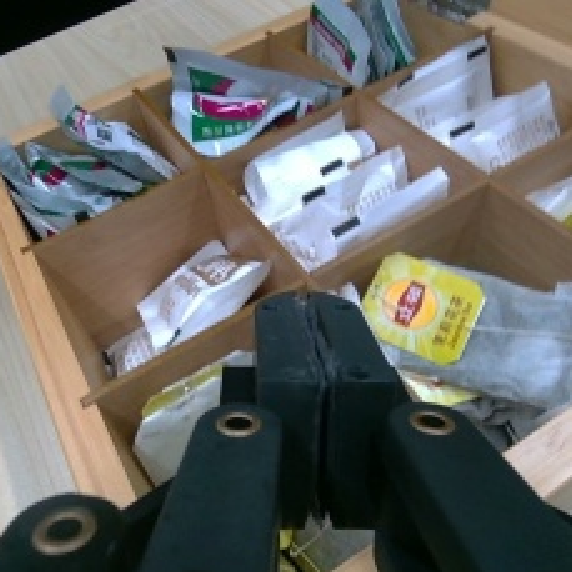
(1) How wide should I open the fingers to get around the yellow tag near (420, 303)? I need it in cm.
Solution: 3.1
